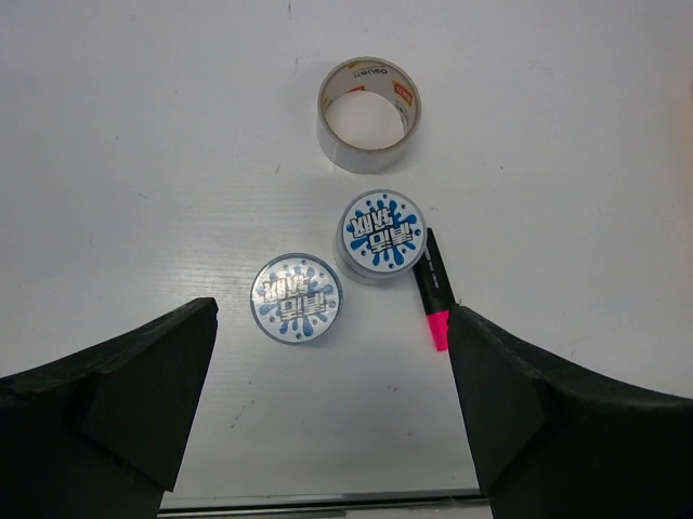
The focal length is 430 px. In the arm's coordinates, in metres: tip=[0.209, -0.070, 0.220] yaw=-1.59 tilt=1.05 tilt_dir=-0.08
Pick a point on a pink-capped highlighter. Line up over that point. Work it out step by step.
Pink-capped highlighter: at (429, 270)
Going straight down, the gripper lands at: (315, 322)
Offset right in the image ≈ 0.096 m
Offset up in the image ≈ 0.047 m
Image right, in the arm's axes = (cos(yaw), sin(yaw)) = (cos(-1.59), sin(-1.59)) = (-0.019, -1.000)
Image up, in the arm's axes = (-sin(yaw), cos(yaw)) = (1.000, -0.019)
Move = offset right · image right + offset up · image up = 0.096 · (-0.019, -1.000) + 0.047 · (1.000, -0.019) = (0.045, -0.097) m
New position = tip + move = (0.209, -0.070) + (0.045, -0.097) = (0.254, -0.167) m
Distance to move = √(0.045² + (-0.097)²) = 0.107 m
Already lined up (within 0.02 m)? 0.107 ≥ 0.02, so no
